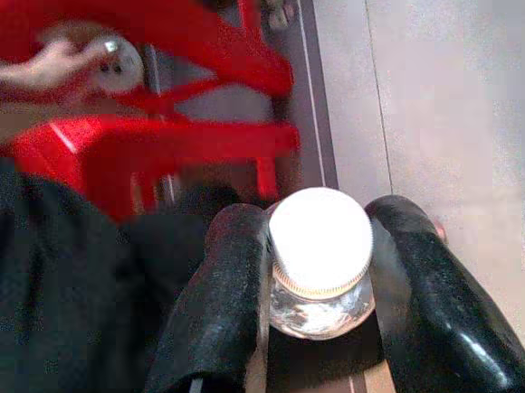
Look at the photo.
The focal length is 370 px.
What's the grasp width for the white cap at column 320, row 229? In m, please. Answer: approx. 0.024 meters
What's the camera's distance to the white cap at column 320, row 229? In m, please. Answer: approx. 0.090 meters
